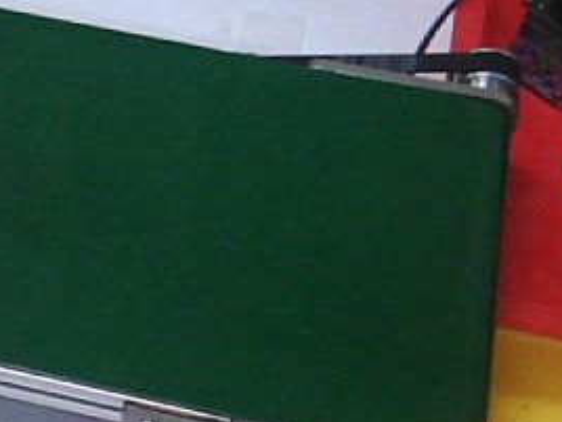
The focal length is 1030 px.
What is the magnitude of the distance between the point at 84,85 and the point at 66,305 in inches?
3.71

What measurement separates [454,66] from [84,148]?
5.75 inches

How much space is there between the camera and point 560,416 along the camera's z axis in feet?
1.312

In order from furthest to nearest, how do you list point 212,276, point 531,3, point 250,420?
point 531,3
point 212,276
point 250,420

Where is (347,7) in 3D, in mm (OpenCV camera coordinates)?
(32, -99, 521)

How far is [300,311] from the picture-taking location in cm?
33.7

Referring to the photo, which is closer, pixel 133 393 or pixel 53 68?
pixel 133 393

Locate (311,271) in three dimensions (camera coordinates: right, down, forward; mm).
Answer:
(10, 20, 346)

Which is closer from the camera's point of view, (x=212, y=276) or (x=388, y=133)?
(x=212, y=276)

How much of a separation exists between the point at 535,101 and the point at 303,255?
0.623 feet

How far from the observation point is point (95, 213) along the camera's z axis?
13.81 inches

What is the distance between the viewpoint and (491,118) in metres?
0.392

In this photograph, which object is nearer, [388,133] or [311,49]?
[388,133]

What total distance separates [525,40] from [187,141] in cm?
18.6

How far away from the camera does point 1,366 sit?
0.314 m

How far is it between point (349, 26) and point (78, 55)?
6.60 inches

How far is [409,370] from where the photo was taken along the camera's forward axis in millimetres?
328

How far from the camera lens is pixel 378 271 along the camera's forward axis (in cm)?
34.9

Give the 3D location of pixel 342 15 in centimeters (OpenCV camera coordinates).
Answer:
(2.9, -9.5, 51.8)

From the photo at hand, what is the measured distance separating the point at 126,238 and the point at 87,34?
3.71 inches

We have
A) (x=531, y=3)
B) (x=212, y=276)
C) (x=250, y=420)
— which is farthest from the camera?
(x=531, y=3)

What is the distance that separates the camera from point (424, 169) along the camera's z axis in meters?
0.376

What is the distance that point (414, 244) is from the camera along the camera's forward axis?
35.7 cm
